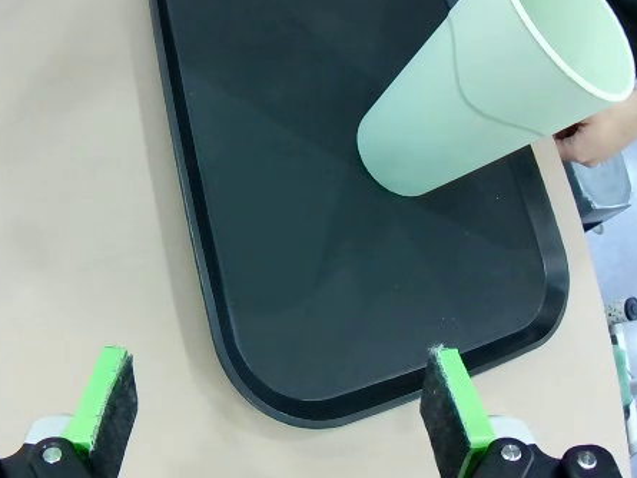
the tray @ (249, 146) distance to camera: 29.7 centimetres
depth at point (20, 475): 8.2 centimetres
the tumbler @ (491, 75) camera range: 20.8 centimetres
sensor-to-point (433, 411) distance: 12.6 centimetres
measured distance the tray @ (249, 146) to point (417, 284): 13.2 centimetres
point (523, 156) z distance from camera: 37.9 centimetres
